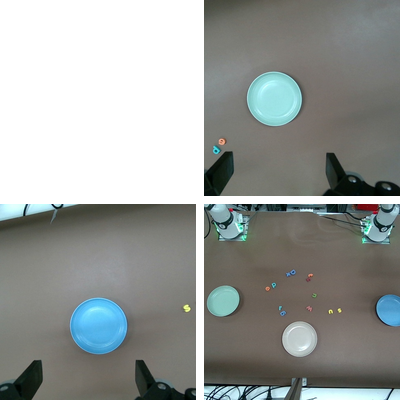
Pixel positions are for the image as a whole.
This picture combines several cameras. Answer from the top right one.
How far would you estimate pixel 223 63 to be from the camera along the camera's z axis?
572 millimetres

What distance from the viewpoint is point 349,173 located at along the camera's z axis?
2.041ft

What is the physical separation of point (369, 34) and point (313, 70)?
0.232 metres

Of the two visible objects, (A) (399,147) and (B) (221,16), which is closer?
(B) (221,16)

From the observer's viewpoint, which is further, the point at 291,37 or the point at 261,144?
the point at 261,144

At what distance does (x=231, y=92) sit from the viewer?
1.924ft

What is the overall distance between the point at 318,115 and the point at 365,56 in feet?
0.907

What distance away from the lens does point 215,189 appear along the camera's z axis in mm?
109

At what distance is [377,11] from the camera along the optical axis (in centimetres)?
56.9

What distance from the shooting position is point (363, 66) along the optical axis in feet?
1.936

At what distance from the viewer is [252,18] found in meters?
0.557

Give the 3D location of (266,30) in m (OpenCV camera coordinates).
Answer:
(-0.129, -0.246, 0.563)

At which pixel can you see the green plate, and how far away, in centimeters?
(274, 99), 59.0 centimeters

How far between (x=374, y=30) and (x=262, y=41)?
1.321 ft

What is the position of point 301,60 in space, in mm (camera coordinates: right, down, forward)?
(-3, -135, 581)

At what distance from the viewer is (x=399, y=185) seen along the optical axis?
0.651 meters

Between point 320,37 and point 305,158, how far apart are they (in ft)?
1.521

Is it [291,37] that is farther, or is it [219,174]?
[291,37]
